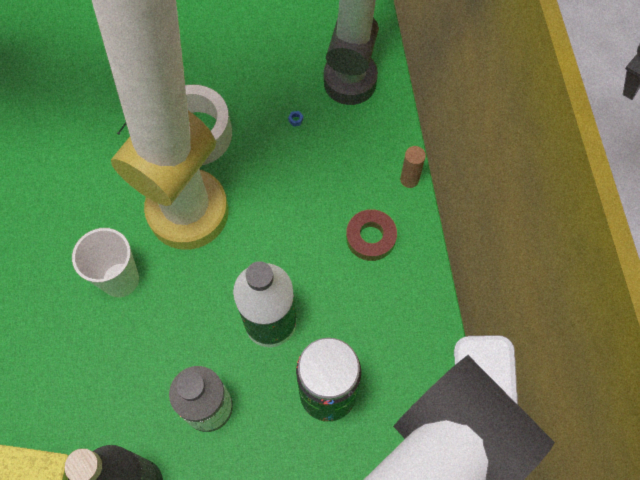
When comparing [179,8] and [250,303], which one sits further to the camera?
[179,8]

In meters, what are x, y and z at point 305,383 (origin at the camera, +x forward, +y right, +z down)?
(0.797, -0.016, 0.154)

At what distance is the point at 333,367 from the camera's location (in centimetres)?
80.3

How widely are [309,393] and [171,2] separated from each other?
433mm

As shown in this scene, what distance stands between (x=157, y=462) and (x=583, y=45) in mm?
1530

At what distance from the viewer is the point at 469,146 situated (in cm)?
123.6

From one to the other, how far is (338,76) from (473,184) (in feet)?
1.041

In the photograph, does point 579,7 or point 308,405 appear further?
point 579,7

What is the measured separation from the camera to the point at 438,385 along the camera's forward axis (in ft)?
1.672

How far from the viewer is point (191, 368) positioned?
0.853 m

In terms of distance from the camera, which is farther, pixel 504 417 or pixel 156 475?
pixel 156 475

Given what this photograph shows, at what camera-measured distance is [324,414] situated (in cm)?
87.4

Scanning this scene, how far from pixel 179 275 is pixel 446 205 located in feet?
2.121

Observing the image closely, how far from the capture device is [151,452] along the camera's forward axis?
917 millimetres

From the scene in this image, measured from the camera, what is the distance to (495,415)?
50.3 centimetres

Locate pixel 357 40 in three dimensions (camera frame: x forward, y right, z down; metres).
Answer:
(0.987, 0.050, -0.266)

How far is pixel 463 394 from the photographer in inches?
19.96
